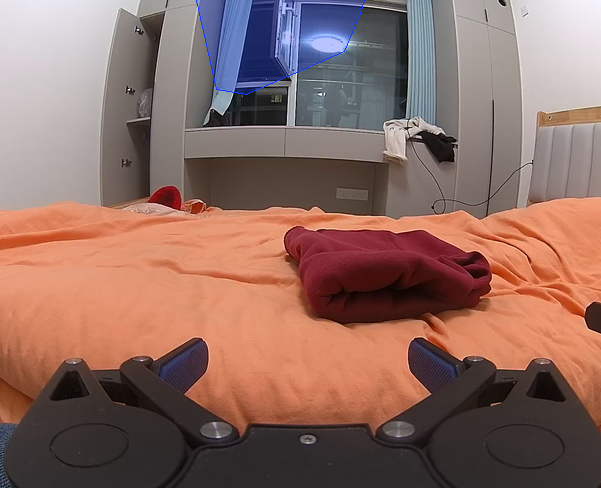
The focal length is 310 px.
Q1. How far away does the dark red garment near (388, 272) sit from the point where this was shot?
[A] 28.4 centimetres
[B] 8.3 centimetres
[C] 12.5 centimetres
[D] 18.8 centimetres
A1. A

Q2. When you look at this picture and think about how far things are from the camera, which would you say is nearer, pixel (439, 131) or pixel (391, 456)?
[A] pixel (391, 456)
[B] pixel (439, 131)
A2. A

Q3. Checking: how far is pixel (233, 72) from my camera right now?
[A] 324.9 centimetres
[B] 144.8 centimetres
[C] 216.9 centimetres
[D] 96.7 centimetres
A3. C

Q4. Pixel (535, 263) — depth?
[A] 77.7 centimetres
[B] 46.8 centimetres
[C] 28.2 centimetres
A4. B

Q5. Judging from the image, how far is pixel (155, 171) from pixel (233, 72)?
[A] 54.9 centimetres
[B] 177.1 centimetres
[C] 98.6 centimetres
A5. C

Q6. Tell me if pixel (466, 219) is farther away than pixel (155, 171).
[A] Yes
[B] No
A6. B

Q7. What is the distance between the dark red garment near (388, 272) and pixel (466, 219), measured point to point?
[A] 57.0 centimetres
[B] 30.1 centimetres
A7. A

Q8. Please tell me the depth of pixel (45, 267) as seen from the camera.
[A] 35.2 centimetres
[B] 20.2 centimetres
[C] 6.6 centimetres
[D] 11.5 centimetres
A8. A

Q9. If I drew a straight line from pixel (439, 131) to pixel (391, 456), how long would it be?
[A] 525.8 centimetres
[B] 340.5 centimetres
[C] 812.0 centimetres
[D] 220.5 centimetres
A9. D

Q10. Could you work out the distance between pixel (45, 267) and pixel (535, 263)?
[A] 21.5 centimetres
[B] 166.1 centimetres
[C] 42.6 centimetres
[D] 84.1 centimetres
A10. D

